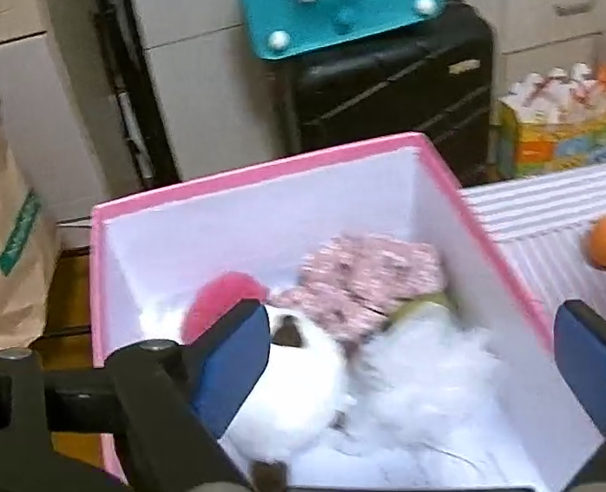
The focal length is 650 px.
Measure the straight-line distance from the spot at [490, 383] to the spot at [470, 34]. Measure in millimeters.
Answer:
728 millimeters
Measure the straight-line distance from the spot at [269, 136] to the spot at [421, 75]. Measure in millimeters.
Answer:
365 millimeters
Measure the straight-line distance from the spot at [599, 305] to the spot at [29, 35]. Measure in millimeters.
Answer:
1039 millimeters
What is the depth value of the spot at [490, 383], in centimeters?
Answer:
33.6 centimeters
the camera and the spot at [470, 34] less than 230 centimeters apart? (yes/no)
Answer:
yes
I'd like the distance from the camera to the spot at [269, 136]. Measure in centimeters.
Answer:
120.5 centimeters
